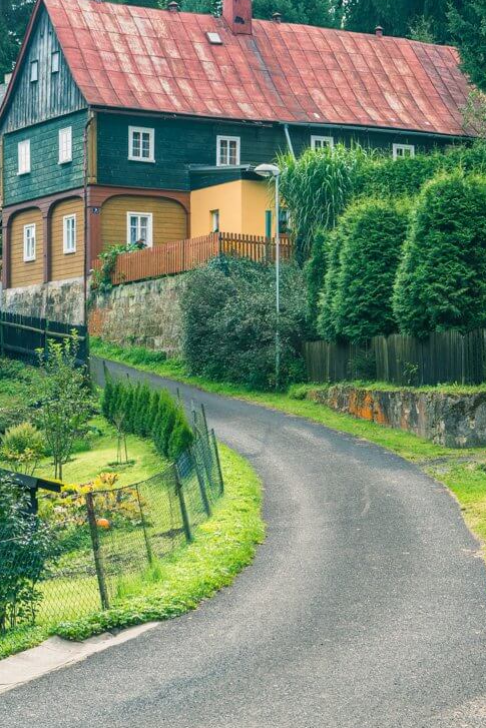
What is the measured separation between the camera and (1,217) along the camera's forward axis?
54.5m

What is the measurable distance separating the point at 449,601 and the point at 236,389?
20.0 meters

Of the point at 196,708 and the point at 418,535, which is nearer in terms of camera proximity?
the point at 196,708

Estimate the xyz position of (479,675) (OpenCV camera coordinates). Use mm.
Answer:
(2041, 2689, 11836)

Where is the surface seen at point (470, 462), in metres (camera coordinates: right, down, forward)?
(3.83, 1.66, 23.06)

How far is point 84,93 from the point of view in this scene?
44322 millimetres

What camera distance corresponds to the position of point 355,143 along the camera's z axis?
132ft

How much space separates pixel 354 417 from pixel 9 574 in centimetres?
1533

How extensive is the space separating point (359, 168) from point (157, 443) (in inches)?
514

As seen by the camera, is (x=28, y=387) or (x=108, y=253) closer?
(x=28, y=387)

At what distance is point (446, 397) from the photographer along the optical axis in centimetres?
2541

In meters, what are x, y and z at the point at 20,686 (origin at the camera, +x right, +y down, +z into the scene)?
(-2.04, 2.96, 12.71)

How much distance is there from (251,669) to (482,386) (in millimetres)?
13824

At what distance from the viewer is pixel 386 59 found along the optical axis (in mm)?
51687

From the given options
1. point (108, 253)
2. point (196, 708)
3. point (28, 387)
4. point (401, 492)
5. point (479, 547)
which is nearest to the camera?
point (196, 708)

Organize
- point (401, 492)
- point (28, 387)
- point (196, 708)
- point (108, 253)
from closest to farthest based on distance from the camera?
point (196, 708) → point (401, 492) → point (28, 387) → point (108, 253)

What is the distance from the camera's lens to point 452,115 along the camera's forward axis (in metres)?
50.1

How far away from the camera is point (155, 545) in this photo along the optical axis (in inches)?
698

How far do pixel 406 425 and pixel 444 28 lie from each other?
3528 cm

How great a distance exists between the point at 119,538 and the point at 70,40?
3081 cm

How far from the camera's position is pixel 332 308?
103 feet

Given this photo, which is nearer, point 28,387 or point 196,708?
point 196,708

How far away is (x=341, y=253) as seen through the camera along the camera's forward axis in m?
31.1
